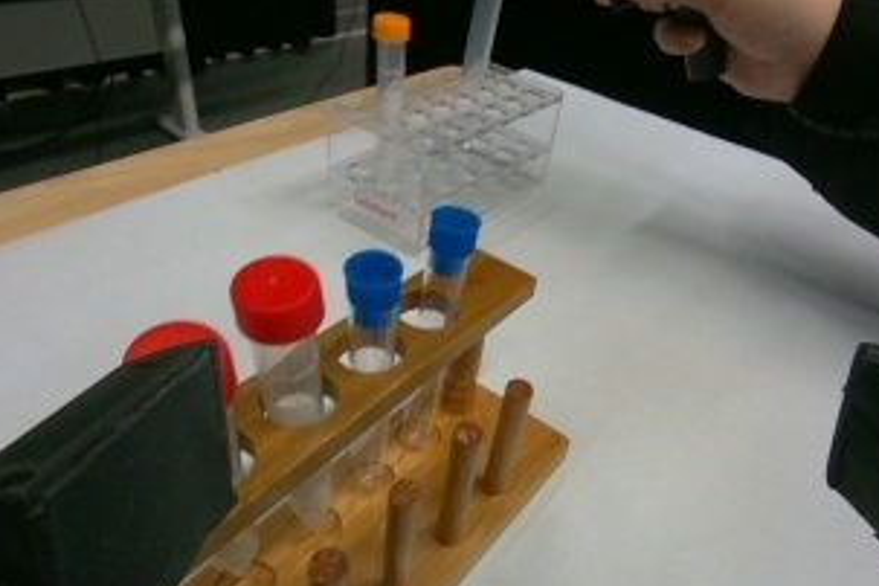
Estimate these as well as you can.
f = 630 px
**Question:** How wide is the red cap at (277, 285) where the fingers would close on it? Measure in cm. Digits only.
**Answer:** 1.9

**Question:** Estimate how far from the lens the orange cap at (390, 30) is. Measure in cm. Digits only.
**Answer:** 36.9

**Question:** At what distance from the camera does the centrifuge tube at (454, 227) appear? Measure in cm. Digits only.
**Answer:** 19.8

